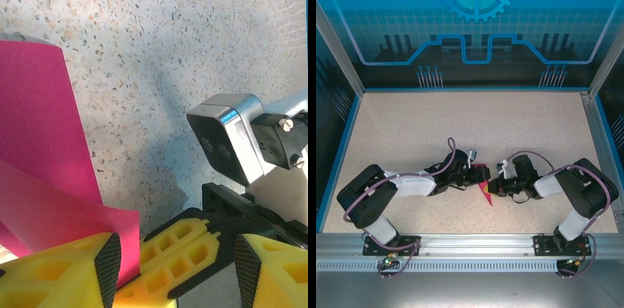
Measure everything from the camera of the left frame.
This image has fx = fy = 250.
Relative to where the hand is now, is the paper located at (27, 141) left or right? In this image, the paper located at (27, 141) sits on the gripper's left.
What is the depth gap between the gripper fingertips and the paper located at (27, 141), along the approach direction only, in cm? The approach-axis offset between the TCP and the paper located at (27, 141) is 2.8 cm.
